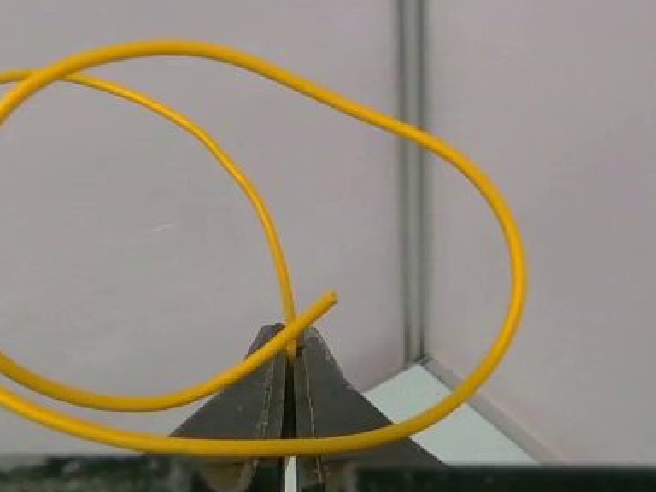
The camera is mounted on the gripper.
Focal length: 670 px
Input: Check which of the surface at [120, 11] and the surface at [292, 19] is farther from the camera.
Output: the surface at [292, 19]
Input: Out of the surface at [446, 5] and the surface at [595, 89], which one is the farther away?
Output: the surface at [446, 5]
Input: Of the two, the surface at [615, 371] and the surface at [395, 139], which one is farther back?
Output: the surface at [395, 139]
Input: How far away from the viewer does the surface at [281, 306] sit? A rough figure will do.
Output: 33 inches
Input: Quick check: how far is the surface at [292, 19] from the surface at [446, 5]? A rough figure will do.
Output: 6 inches
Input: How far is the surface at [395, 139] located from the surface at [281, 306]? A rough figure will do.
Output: 10 inches
